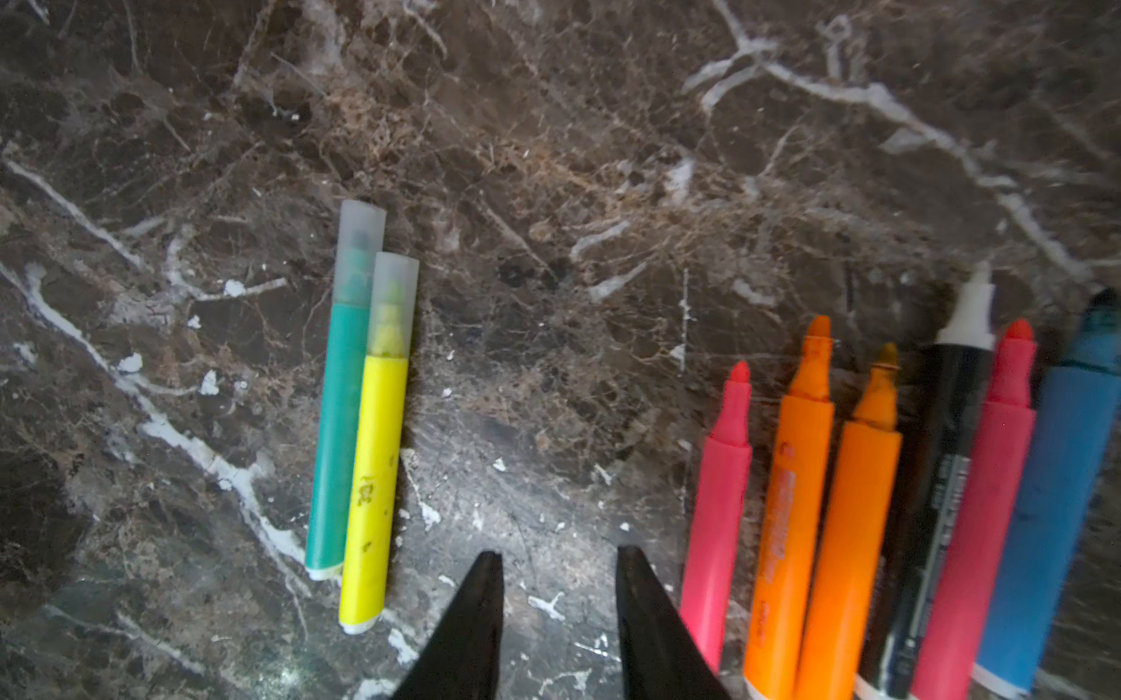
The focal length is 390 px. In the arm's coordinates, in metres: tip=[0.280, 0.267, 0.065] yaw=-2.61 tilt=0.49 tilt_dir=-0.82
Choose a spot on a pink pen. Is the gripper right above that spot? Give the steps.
Pink pen: pixel (726, 462)
Going straight down, the gripper lands at: (577, 494)
Error right in the image ~ 0.050 m
Error up in the image ~ 0.017 m
Image right, in the arm's axes = (cos(yaw), sin(yaw)) = (cos(-2.61), sin(-2.61)) = (-0.862, -0.507)
Image up, in the arm's axes = (-sin(yaw), cos(yaw)) = (0.507, -0.862)
Move = error right * image right + error up * image up = 0.050 * (-0.862, -0.507) + 0.017 * (0.507, -0.862) = (-0.034, -0.040) m
Target = tip + move = (0.280, 0.267) + (-0.034, -0.040) = (0.246, 0.227) m
Length of the move = sqrt((-0.034)**2 + (-0.040)**2) = 0.052 m
Lined up (within 0.02 m)? 0.052 >= 0.02, so no
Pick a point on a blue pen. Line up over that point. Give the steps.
Blue pen: pixel (1017, 633)
Going straight down, the gripper lands at: (577, 494)
Error right in the image ~ 0.138 m
Error up in the image ~ -0.030 m
Image right, in the arm's axes = (cos(yaw), sin(yaw)) = (cos(-2.61), sin(-2.61)) = (-0.862, -0.507)
Image up, in the arm's axes = (-sin(yaw), cos(yaw)) = (0.507, -0.862)
Move = error right * image right + error up * image up = 0.138 * (-0.862, -0.507) + (-0.030) * (0.507, -0.862) = (-0.134, -0.044) m
Target = tip + move = (0.280, 0.267) + (-0.134, -0.044) = (0.146, 0.223) m
Length of the move = sqrt((-0.134)**2 + (-0.044)**2) = 0.141 m
Already lined up (within 0.02 m)? 0.141 >= 0.02, so no
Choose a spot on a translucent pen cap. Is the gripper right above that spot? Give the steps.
Translucent pen cap: pixel (394, 268)
Going straight down, the gripper lands at: (577, 494)
Error right in the image ~ -0.066 m
Error up in the image ~ 0.078 m
Image right, in the arm's axes = (cos(yaw), sin(yaw)) = (cos(-2.61), sin(-2.61)) = (-0.862, -0.507)
Image up, in the arm's axes = (-sin(yaw), cos(yaw)) = (0.507, -0.862)
Move = error right * image right + error up * image up = -0.066 * (-0.862, -0.507) + 0.078 * (0.507, -0.862) = (0.096, -0.034) m
Target = tip + move = (0.280, 0.267) + (0.096, -0.034) = (0.376, 0.233) m
Length of the move = sqrt(0.096**2 + (-0.034)**2) = 0.102 m
Lined up (within 0.02 m)? 0.102 >= 0.02, so no
